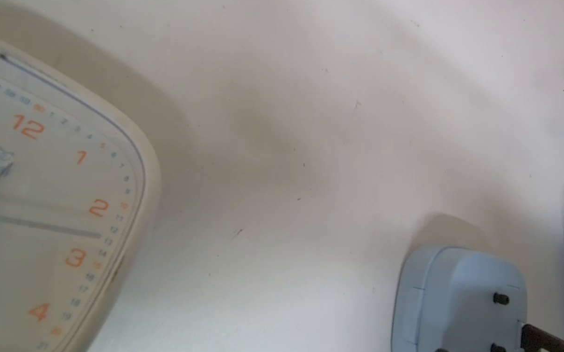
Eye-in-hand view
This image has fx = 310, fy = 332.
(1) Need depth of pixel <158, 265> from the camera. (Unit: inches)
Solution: 5.6 in.
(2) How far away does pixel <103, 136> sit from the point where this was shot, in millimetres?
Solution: 111 mm.
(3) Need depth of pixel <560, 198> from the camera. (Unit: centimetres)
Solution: 30.9 cm.
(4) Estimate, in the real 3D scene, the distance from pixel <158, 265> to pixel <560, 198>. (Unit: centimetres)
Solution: 38.7 cm.
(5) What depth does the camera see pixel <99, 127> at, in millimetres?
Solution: 111 mm.
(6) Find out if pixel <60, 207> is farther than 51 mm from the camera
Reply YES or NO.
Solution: YES.
